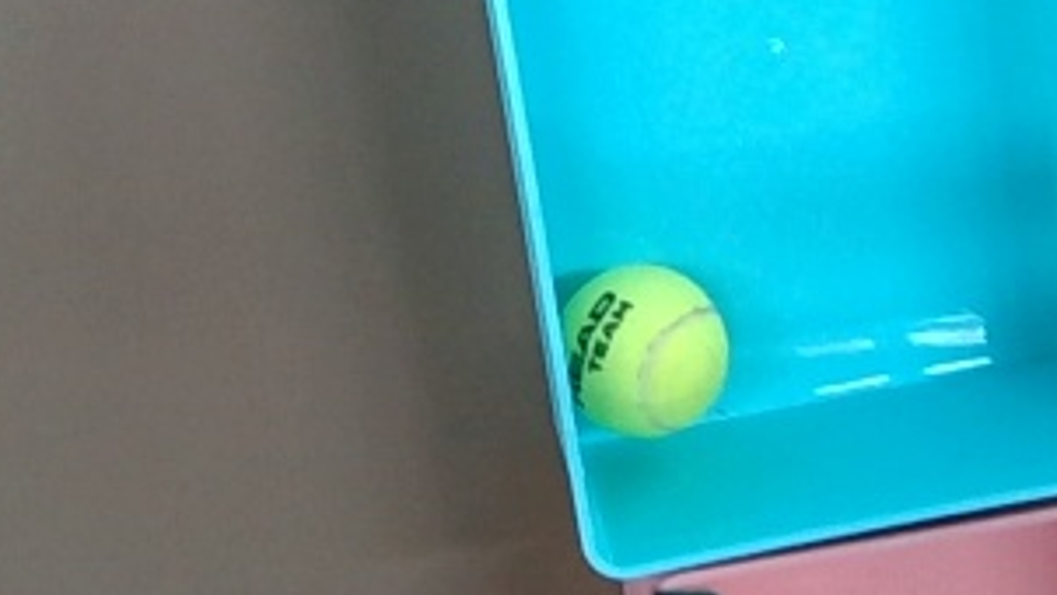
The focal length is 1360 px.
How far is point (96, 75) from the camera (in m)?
0.54
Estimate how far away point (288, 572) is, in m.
0.57
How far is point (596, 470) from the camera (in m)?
0.54
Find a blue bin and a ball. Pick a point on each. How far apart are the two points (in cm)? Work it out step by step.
Blue bin: at (869, 89), depth ≈ 55.0 cm
Ball: at (645, 348), depth ≈ 50.1 cm
Offset across the image ≈ 14.1 cm
Depth offset = 55.0 - 50.1 = 4.9 cm
Total distance = √(offset across the image² + depth offset²) = √(14.1² + 4.9²) = 14.9 cm
